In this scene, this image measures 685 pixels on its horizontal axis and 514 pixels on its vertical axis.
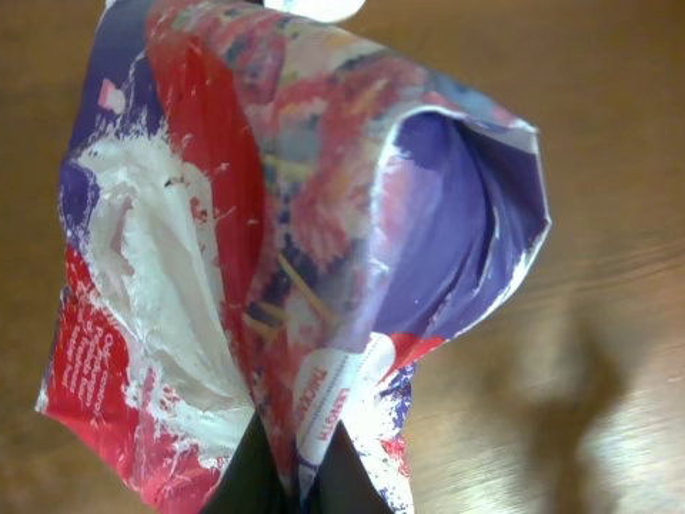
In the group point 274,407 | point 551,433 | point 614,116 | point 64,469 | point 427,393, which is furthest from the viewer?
point 614,116

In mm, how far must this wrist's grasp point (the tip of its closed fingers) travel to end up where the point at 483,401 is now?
362

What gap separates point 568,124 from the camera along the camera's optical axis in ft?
1.480

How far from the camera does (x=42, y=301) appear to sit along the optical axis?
0.334m

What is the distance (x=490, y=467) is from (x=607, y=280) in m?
0.205

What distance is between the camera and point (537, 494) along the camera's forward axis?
42.8cm

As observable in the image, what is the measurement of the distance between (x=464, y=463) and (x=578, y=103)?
347mm

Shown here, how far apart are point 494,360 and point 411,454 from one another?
4.34 inches

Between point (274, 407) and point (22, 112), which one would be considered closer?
point (274, 407)

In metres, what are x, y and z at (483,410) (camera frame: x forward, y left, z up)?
(0.418, -0.123, -0.135)

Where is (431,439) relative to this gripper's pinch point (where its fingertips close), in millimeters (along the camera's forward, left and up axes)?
(311, -85, -123)

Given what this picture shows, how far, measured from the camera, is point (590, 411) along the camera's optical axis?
0.444m

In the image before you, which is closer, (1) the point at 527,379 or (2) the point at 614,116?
(1) the point at 527,379

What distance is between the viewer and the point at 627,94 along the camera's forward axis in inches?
18.45

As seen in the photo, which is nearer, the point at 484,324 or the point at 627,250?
the point at 484,324

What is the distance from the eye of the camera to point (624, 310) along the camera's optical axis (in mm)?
457

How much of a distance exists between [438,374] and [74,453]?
0.301 metres

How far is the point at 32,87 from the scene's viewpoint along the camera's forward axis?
0.338 metres

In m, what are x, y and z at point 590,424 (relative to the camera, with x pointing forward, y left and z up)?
(0.444, -0.227, -0.154)

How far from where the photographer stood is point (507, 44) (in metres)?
0.440

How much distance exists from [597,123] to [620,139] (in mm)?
28

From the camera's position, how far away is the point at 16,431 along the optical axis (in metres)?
0.326

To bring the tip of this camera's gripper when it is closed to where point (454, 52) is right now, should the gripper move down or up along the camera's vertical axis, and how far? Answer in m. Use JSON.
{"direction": "up", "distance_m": 0.219}

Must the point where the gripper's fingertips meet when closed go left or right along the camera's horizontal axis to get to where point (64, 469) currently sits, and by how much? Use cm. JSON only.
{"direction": "left", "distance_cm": 20.2}

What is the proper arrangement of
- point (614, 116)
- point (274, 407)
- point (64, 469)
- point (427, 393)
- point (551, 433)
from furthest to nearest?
point (614, 116), point (551, 433), point (427, 393), point (64, 469), point (274, 407)

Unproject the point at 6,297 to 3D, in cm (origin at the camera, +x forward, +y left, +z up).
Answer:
(32.8, 25.5, -3.1)

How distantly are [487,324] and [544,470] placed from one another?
0.468 feet
